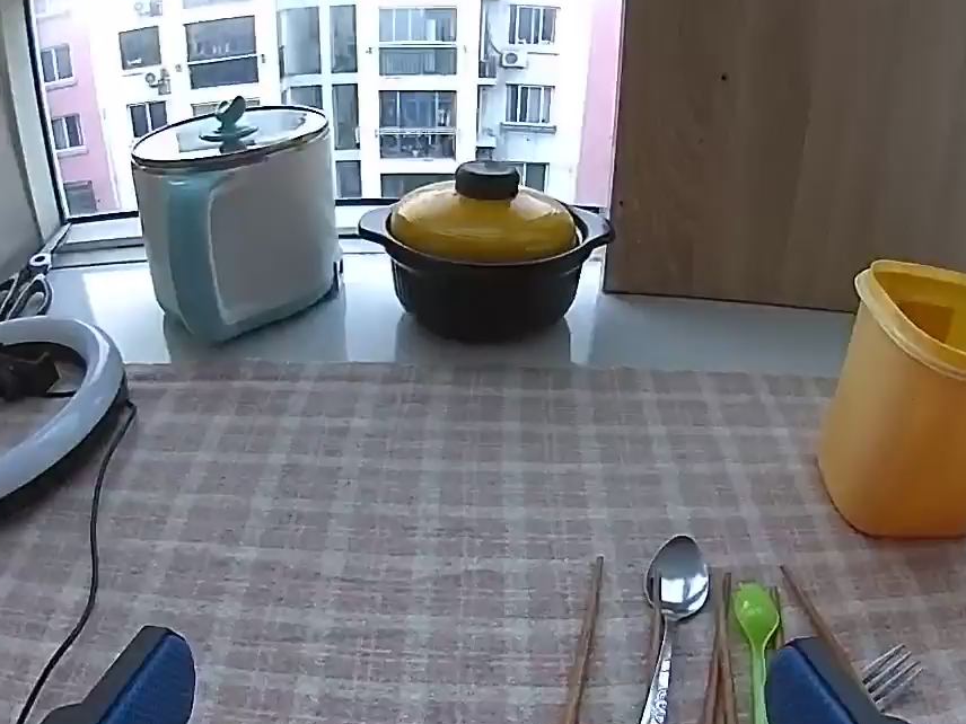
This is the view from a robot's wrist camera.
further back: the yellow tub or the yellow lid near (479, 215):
The yellow lid.
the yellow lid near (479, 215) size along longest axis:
6 in.
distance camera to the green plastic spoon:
13 in.
